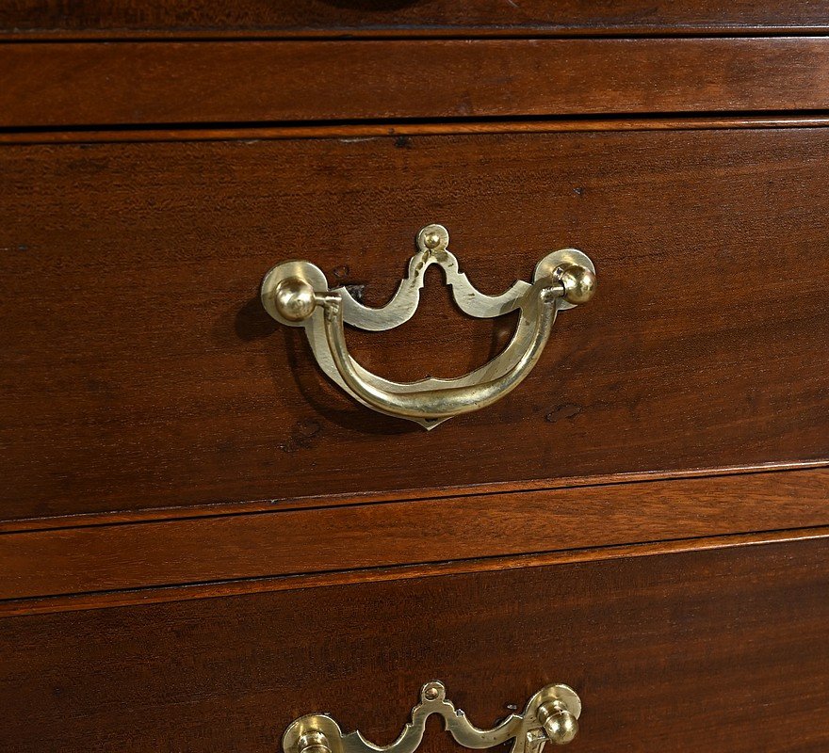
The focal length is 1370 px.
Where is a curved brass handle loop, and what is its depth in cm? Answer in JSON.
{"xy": [431, 394], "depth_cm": 45.5}
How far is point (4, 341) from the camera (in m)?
0.434
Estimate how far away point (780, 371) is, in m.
0.488
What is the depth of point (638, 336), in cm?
47.4
